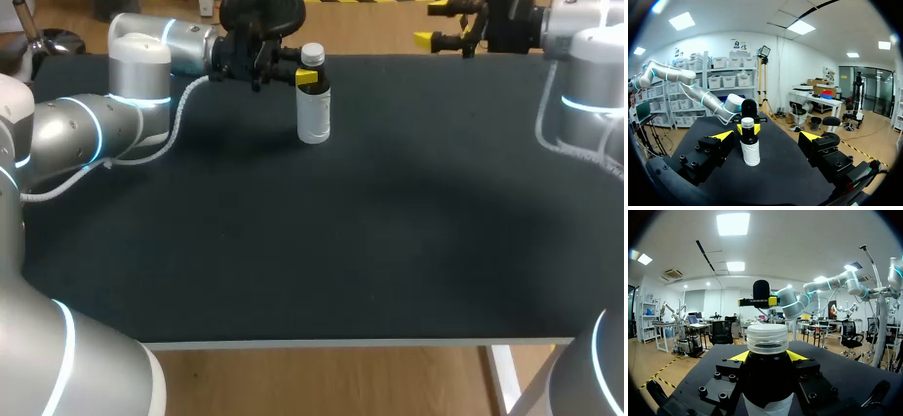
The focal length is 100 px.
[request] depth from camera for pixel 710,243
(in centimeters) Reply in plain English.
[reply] The camera is 136 centimetres from pixel 710,243.
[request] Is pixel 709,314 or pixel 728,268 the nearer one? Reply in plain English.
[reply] It looks like pixel 728,268 is nearer.
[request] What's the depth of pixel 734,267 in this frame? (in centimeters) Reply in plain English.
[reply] Depth: 257 centimetres.
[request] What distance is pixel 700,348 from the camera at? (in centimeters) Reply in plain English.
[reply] Its depth is about 196 centimetres.
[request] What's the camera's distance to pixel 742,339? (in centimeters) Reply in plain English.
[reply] 361 centimetres, roughly.
